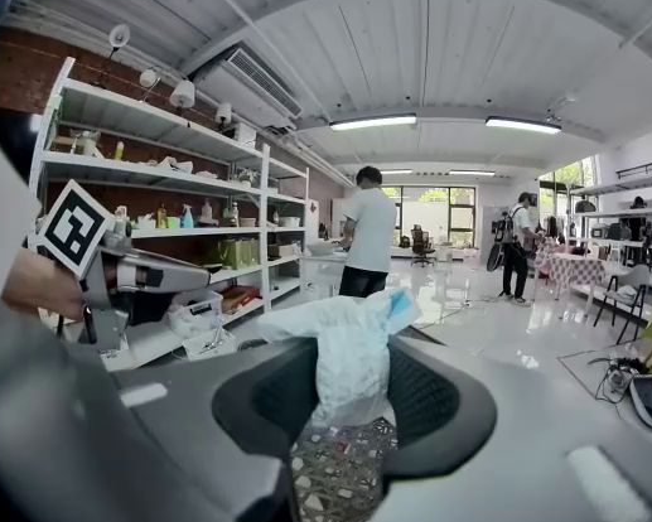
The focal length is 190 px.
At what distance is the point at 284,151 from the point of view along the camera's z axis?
3206 millimetres

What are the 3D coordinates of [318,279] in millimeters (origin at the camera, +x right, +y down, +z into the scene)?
(-74, 175, 1827)

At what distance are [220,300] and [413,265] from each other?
4.584m

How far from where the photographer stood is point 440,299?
96.29 inches

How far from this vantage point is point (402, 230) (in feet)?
17.364

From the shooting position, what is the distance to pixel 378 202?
1319 millimetres

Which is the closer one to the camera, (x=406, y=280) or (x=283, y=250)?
(x=283, y=250)

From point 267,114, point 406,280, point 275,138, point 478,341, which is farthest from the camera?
point 406,280

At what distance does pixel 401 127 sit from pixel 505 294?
3.419m

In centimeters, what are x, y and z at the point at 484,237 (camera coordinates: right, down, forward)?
(456.1, -60.0, 431.9)

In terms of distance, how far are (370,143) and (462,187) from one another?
316.9 cm

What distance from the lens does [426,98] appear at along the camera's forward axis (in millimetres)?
1832

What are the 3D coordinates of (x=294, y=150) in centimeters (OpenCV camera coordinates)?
(-63.4, -202.0, 319.9)

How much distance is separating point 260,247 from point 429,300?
2.361 metres

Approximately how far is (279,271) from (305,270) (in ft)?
5.470

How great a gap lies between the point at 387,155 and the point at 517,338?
4354 mm

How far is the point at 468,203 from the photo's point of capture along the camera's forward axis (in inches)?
173.85

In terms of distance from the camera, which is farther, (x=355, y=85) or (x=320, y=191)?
(x=320, y=191)

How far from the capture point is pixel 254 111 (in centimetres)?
204.8

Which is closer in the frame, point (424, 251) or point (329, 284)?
point (329, 284)

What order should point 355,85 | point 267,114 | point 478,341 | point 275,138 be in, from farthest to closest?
point 275,138 → point 267,114 → point 355,85 → point 478,341

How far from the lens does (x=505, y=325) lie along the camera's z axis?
4.924ft

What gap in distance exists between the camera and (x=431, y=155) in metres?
3.552
